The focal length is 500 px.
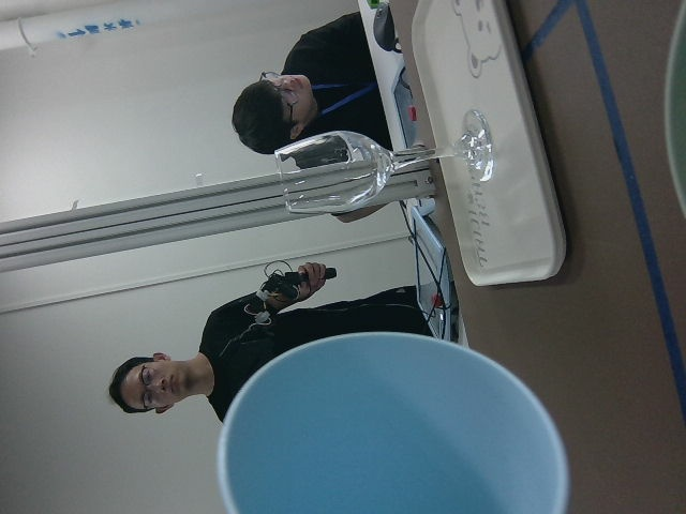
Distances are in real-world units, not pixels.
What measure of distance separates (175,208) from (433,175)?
37.1cm

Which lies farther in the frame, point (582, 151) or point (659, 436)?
point (582, 151)

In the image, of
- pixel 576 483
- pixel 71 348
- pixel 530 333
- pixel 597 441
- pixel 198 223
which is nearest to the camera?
pixel 597 441

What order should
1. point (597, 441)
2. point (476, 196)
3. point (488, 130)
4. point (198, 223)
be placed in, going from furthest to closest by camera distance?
point (198, 223)
point (476, 196)
point (488, 130)
point (597, 441)

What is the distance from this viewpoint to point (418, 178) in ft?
2.403

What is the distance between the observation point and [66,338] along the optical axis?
96.11 inches

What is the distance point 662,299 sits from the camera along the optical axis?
0.307 m

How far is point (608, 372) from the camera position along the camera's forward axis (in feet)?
1.181

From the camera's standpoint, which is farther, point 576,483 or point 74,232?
point 74,232

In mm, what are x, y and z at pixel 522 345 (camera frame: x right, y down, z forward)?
(181, 87, 506)

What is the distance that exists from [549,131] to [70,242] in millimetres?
779

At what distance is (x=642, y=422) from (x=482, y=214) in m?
0.323

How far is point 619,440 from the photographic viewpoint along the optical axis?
34.4 cm

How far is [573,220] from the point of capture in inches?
16.21

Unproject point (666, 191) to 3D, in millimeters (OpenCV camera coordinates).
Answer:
(199, -42, 306)

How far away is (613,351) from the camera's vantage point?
13.97 inches

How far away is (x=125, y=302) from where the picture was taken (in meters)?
2.480

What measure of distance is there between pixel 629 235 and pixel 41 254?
2.907 ft

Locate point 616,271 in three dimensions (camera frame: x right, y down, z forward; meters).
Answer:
(0.194, 0.008, 0.353)

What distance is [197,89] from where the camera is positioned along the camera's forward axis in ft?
8.590

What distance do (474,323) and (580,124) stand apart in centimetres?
32.0

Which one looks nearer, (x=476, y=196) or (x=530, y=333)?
(x=530, y=333)

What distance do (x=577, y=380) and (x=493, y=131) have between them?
10.89 inches
